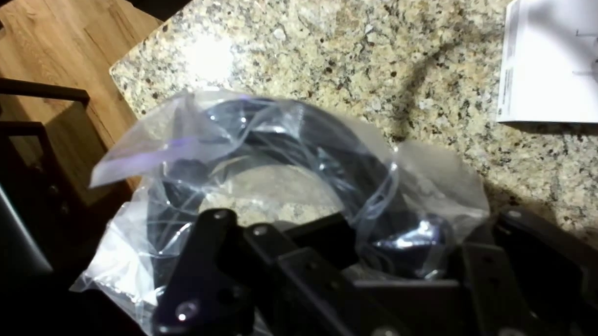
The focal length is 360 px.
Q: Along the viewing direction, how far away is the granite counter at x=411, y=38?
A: 324 mm
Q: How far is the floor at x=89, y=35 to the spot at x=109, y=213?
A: 678 mm
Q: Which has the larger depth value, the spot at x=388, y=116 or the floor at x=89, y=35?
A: The floor at x=89, y=35
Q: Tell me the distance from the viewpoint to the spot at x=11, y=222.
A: 885 mm
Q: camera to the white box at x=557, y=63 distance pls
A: 280 mm
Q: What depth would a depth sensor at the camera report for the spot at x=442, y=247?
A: 104 mm
